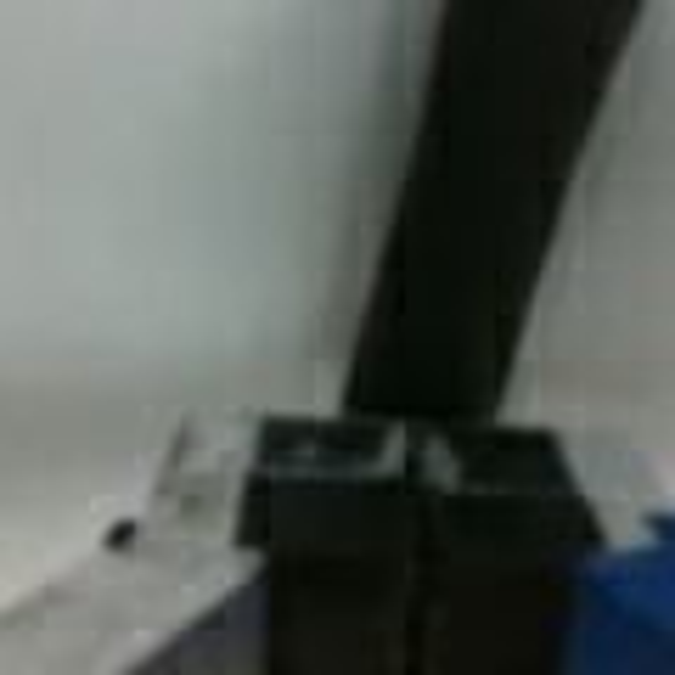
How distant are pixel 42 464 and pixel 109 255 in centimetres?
2.2

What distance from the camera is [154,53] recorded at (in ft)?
0.202

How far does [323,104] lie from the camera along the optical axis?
6.3cm

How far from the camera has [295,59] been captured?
0.062m

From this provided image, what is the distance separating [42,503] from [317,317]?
0.107 feet

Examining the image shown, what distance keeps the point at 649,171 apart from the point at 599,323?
13 millimetres

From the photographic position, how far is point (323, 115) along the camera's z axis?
6.3 cm

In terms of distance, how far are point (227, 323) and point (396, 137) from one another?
0.068ft

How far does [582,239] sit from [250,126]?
0.027 m

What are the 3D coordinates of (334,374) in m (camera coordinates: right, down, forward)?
(-0.003, 0.001, 0.072)

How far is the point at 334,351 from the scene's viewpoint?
71 millimetres

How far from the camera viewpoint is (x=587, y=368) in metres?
0.073

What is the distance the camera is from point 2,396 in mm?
75

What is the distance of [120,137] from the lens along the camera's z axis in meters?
0.064

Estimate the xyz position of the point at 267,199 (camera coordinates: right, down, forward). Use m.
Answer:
(-0.008, -0.013, 0.066)

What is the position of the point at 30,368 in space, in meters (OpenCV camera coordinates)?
(-0.029, 0.000, 0.074)

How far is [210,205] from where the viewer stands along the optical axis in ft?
0.218

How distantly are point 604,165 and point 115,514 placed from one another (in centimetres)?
5.3
